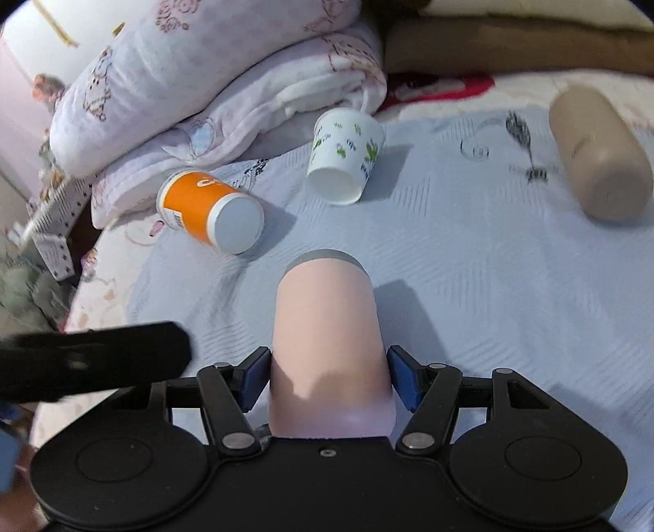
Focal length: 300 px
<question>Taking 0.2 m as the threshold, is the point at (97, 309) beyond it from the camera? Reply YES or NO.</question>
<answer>YES</answer>
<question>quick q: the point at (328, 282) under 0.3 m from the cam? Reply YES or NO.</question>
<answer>YES</answer>
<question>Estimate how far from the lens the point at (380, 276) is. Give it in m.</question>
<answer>0.228 m</answer>
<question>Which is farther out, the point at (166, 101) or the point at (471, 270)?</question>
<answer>the point at (166, 101)</answer>
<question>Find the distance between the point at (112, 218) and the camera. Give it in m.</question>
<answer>0.535 m</answer>
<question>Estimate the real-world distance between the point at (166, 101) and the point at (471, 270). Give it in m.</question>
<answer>0.449 m</answer>
